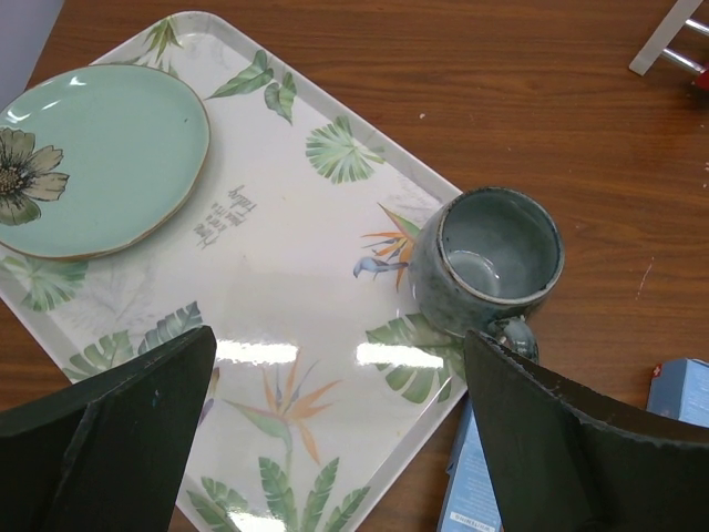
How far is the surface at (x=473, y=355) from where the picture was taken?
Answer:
13.8 cm
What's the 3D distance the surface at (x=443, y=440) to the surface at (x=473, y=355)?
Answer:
19.2 cm
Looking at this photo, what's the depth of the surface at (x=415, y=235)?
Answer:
35.9 cm
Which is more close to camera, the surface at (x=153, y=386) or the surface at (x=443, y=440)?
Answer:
the surface at (x=153, y=386)
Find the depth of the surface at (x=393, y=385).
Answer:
31.4 cm
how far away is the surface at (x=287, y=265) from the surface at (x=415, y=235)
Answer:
10.8 cm
